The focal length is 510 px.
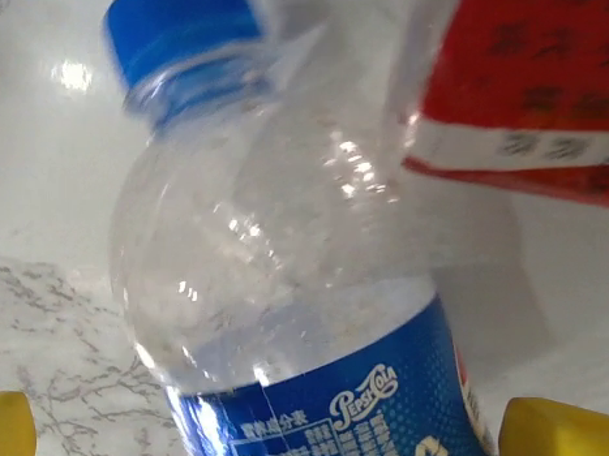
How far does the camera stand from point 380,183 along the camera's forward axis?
122 mm

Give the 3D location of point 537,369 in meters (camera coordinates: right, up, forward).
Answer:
(0.057, -0.035, 0.130)

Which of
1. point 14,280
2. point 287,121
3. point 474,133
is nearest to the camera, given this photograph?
point 474,133

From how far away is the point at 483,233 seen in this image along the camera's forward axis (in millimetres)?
125

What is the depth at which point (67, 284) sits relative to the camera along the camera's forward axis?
14.1cm

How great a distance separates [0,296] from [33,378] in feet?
0.088

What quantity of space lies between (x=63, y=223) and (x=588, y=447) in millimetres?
127

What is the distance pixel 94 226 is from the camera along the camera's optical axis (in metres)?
0.136

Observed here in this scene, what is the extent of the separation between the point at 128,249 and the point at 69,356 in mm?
41

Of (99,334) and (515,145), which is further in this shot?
(99,334)

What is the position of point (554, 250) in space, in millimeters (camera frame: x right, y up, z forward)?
(58, -5, 124)

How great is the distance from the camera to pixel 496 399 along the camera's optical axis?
0.133 metres

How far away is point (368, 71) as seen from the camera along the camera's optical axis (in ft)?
0.393

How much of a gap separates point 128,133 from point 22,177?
0.113 feet

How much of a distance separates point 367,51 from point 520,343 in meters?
0.079

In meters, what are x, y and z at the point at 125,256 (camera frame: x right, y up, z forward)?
(-0.048, -0.007, 0.134)

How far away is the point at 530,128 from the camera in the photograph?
2.65 inches

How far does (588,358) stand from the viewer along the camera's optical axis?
128 millimetres

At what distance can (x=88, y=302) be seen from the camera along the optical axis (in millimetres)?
141

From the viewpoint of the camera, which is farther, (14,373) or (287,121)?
(14,373)

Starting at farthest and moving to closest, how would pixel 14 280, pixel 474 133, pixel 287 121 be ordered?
pixel 14 280, pixel 287 121, pixel 474 133

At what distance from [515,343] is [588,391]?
2.1 centimetres

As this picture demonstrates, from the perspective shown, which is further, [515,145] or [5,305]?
[5,305]
